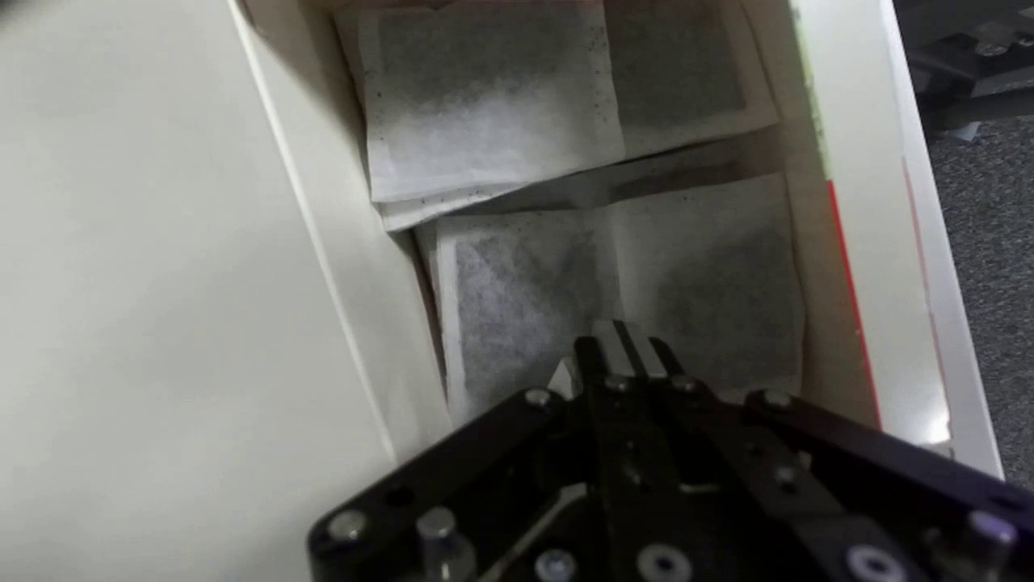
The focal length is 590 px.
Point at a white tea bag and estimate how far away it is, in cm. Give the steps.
Position in the image: (486, 71)
Edge pixels: (366, 106), (612, 87)
Apparent span = √((612 − 366)² + (106 − 87)²) = 247 px
True span ≈ 8.0 cm
Depth = focal length × true span ÷ apparent span = 590 × 8.0 ÷ 247 = 19.1 cm
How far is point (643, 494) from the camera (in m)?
0.088
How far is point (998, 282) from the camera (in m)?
1.241
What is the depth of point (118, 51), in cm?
13.7
